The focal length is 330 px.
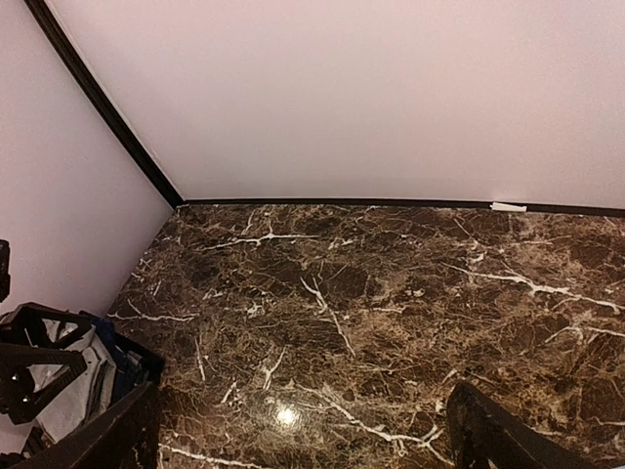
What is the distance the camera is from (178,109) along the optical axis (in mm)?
636

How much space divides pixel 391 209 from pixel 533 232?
0.822 ft

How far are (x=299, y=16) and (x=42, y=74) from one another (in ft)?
1.952

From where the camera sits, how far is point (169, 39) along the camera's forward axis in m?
0.498

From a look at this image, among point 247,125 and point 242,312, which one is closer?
point 242,312

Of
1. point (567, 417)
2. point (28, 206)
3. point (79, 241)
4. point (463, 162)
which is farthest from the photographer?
point (79, 241)

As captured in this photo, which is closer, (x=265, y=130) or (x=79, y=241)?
(x=265, y=130)

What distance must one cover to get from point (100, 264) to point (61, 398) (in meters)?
0.389

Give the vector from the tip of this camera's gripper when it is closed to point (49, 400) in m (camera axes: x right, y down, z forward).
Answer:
(-0.207, 0.082, 0.100)

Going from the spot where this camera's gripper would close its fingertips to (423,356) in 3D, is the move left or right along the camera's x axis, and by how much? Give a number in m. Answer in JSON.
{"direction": "right", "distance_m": 0.153}

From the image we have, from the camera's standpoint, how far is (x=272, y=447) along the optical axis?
1.228ft

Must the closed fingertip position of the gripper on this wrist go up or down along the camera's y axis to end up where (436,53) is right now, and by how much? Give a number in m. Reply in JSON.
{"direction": "up", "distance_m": 0.295}

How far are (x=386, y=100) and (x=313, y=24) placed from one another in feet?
0.508

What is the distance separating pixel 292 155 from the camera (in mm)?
630

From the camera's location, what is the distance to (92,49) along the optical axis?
560 mm

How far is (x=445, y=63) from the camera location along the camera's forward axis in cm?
38.4

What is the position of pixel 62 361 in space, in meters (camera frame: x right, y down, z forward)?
(-0.193, 0.101, 0.207)

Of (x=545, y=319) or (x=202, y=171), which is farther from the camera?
(x=202, y=171)

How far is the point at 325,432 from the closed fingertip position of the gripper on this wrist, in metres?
0.338

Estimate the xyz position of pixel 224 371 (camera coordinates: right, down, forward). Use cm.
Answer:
(-12.3, 21.1, 47.9)

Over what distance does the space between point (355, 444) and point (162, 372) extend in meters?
0.352

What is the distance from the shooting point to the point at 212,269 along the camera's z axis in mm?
643

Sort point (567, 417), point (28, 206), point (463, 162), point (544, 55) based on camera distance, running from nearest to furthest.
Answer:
point (567, 417) < point (544, 55) < point (463, 162) < point (28, 206)

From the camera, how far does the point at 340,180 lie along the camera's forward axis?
0.633m

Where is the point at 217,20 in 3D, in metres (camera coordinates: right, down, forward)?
(-0.137, -0.341, 0.445)

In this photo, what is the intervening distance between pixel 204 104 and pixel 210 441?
0.584 m

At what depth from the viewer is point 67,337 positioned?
0.285 m
